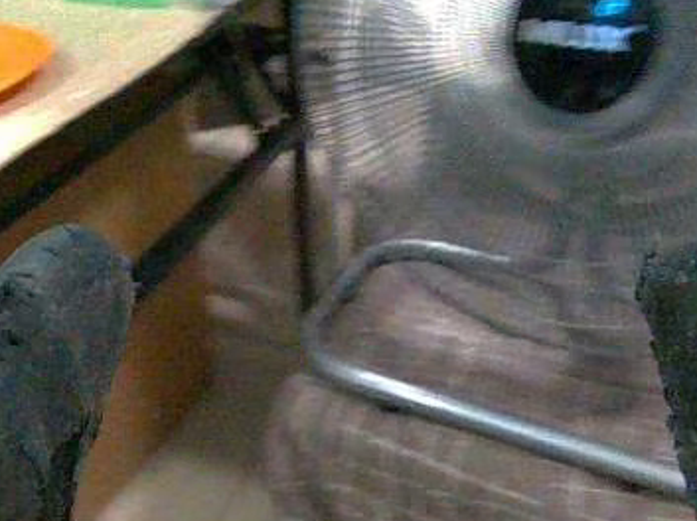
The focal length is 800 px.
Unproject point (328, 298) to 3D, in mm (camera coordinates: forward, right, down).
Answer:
(734, -18, 35)

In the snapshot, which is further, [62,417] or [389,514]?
[389,514]

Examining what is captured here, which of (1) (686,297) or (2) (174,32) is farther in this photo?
(2) (174,32)

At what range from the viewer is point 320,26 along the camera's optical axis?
0.59 m

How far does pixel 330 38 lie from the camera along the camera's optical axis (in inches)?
22.87

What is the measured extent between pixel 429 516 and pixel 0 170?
38.1cm

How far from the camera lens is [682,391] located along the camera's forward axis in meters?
0.09

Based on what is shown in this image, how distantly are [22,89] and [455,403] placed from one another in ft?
1.22

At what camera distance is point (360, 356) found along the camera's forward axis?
0.67 meters

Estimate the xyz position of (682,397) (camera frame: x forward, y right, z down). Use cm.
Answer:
(9.2, 3.8, 1.5)

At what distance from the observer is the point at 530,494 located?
56.0 centimetres

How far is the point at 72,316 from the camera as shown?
0.08 meters

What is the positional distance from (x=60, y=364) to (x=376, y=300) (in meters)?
0.66

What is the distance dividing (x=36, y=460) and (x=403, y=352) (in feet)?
2.01

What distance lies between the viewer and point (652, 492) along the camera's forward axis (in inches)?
21.22

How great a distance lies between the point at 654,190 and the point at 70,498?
494mm

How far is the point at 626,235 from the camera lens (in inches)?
21.75

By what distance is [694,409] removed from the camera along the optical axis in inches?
3.53

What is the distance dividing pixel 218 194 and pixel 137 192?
0.325ft

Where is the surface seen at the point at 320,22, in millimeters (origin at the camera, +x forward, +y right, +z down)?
(587, -21, -178)
